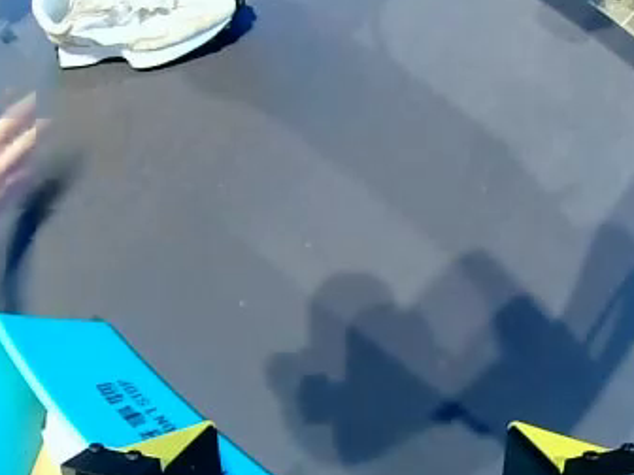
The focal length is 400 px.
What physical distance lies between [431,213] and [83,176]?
0.365 metres

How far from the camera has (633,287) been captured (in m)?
0.285

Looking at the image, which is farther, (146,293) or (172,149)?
(172,149)

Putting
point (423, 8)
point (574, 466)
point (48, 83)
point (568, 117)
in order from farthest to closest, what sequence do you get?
1. point (48, 83)
2. point (423, 8)
3. point (568, 117)
4. point (574, 466)

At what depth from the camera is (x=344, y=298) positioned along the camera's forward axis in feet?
1.049

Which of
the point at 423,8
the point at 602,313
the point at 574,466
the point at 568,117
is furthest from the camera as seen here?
the point at 423,8

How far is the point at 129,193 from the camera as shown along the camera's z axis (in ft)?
1.220

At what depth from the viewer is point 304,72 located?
0.375 metres

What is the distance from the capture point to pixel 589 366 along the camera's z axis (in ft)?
0.906

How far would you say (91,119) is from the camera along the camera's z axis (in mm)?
405

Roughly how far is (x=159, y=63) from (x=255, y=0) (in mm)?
132

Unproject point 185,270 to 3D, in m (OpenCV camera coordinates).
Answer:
(-0.118, 0.027, 0.344)

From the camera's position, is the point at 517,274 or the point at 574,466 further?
the point at 517,274

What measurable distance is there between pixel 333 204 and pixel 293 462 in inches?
8.72

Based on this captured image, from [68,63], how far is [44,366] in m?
0.415

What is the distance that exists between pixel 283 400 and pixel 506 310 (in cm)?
20.0

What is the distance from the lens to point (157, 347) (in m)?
0.331

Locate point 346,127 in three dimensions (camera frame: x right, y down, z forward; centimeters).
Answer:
(2.5, -10.1, 35.5)

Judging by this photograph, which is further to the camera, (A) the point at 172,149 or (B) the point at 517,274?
(A) the point at 172,149

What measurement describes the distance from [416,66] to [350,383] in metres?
0.301

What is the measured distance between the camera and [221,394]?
314mm

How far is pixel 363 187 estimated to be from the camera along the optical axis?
33.9cm

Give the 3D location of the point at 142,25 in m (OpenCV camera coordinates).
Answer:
(-0.190, -0.228, 0.353)
